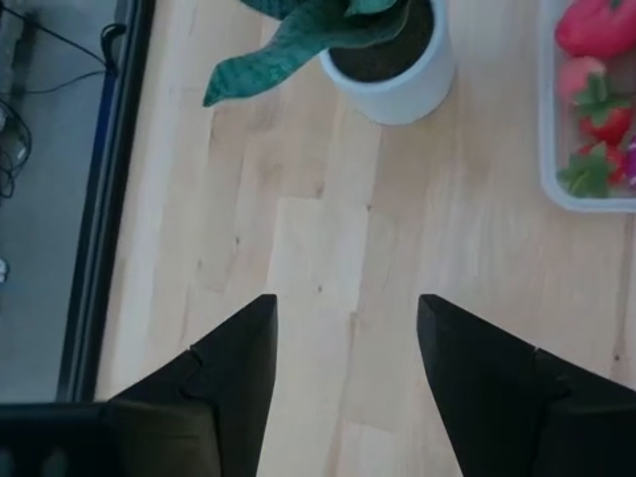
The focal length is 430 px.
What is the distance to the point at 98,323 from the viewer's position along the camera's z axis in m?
0.491

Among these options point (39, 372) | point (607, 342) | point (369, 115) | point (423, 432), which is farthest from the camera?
point (39, 372)

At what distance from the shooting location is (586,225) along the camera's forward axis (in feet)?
1.027

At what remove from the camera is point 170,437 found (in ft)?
0.143

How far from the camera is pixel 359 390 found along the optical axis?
1.205 ft

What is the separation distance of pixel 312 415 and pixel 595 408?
1.179 ft

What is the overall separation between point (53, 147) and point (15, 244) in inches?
19.10

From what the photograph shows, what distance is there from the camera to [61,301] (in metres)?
1.792

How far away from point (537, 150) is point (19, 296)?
7.257 feet

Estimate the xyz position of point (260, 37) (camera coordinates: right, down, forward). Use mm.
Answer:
(-61, -210, 448)

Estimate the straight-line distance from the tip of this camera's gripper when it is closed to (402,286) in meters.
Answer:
0.261

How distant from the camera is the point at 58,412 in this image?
0.034 meters

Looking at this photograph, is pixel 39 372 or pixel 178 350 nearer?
pixel 178 350

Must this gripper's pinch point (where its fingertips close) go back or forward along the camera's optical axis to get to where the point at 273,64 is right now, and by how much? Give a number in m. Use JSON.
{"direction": "forward", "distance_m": 0.108}

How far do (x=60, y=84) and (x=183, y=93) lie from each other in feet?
6.082

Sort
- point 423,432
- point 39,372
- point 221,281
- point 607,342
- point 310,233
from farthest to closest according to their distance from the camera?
point 39,372, point 221,281, point 310,233, point 423,432, point 607,342

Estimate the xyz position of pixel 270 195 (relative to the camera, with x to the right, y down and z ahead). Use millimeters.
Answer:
(-47, -42, 422)

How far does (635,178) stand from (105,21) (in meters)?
2.090

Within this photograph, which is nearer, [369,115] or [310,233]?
[369,115]

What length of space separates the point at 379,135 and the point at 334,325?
0.174 metres

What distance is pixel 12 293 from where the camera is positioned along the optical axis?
1.920 metres

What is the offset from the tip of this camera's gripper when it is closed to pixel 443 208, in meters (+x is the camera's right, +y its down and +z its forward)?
(0.094, -0.045, 0.246)

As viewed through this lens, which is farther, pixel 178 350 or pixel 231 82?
pixel 178 350

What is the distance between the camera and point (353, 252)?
0.383 m

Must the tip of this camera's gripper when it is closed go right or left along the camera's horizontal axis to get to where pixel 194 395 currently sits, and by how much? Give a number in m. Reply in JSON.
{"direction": "left", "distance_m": 0.026}

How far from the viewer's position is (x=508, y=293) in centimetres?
33.0

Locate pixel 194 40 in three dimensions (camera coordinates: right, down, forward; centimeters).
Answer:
(-14.1, -22.5, 48.4)
